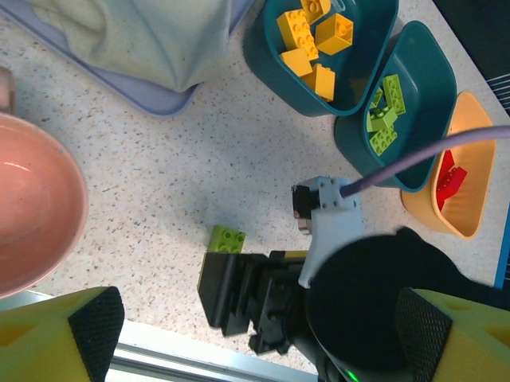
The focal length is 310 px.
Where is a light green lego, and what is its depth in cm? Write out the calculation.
Location: (394, 95)
Opposite edges: (389, 75), (398, 114)
Span in the image = √((398 - 389)² + (114 - 75)²) = 40 px
True span ≈ 6.5 cm
Depth = focal length × true span / span in the image = 310 × 6.5 / 40 = 50.4 cm
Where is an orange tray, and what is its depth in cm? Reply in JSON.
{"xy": [459, 218], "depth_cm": 56.7}
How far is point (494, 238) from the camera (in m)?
0.721
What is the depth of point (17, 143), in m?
0.222
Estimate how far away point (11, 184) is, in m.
0.245
